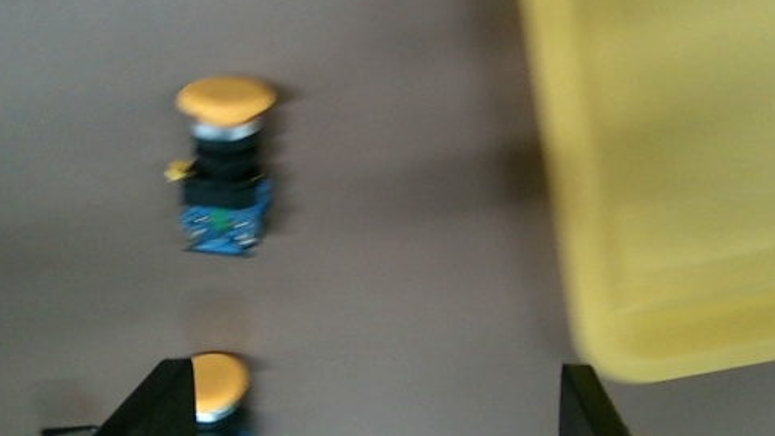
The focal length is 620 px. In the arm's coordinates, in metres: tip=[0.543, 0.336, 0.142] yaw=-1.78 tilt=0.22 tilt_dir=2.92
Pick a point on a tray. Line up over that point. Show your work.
Tray: at (745, 68)
Going straight down, the gripper lands at: (400, 173)
Gap right in the image ~ 0.160 m
Gap up in the image ~ 0.050 m
Image right, in the arm's axes = (cos(yaw), sin(yaw)) = (cos(-1.78), sin(-1.78)) = (-0.208, -0.978)
Image up, in the arm's axes = (-sin(yaw), cos(yaw)) = (0.978, -0.208)
Move = gap right * image right + gap up * image up = 0.160 * (-0.208, -0.978) + 0.050 * (0.978, -0.208) = (0.016, -0.167) m
Goal = tip + move = (0.543, 0.336) + (0.016, -0.167) = (0.559, 0.169) m
Distance to move = sqrt(0.016**2 + (-0.167)**2) = 0.168 m
Already lined up (within 0.02 m)? 0.168 >= 0.02, so no
